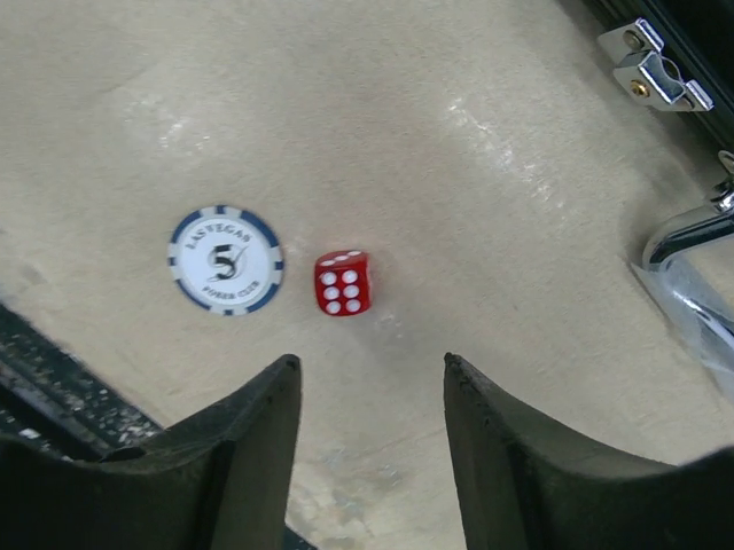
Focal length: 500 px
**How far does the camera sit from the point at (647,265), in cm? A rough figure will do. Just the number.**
16

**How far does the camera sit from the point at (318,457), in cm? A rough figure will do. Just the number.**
20

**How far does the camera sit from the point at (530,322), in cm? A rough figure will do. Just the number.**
18

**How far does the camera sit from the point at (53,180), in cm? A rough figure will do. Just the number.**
17

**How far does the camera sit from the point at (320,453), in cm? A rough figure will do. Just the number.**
20

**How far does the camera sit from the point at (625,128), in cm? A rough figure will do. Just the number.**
15

